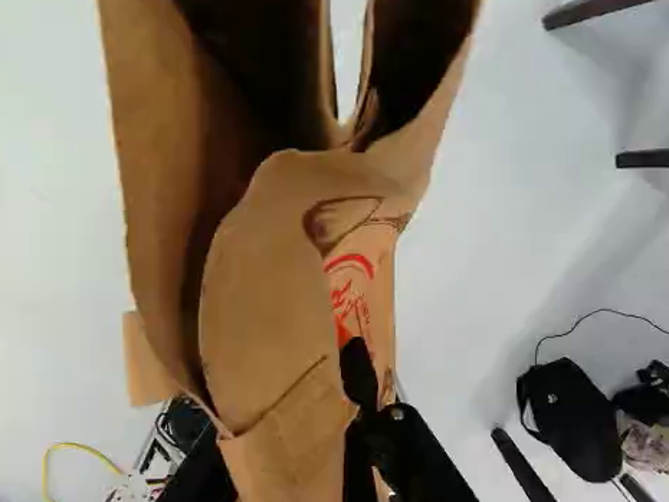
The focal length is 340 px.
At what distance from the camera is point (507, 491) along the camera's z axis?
1.385 meters

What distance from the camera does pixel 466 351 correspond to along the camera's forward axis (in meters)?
1.126

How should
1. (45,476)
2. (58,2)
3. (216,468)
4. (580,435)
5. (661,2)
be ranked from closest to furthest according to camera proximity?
(216,468)
(58,2)
(661,2)
(580,435)
(45,476)

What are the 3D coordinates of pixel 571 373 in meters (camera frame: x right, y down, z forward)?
(0.745, 0.387, 1.090)

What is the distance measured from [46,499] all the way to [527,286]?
190.8 cm

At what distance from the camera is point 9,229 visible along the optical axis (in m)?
0.888

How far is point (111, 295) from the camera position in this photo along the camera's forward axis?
38.40 inches

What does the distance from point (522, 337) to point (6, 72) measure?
157.9 cm

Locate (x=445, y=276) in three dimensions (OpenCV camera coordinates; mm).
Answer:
(326, 79, 1036)

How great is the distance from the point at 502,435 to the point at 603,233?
0.754m

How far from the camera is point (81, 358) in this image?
1.033 meters

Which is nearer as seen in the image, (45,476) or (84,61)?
(84,61)

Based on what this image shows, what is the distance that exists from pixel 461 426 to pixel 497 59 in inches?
45.56

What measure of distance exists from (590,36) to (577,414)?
101.2cm

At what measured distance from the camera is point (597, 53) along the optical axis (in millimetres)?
891

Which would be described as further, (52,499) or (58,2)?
(52,499)

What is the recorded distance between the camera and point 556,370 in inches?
43.95

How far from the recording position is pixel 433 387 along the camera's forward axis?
45.70 inches

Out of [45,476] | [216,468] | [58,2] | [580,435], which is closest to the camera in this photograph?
[216,468]

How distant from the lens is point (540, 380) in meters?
1.114

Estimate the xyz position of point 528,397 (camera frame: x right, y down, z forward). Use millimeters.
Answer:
(648, 493, 1151)

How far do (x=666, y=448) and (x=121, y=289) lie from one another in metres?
1.759
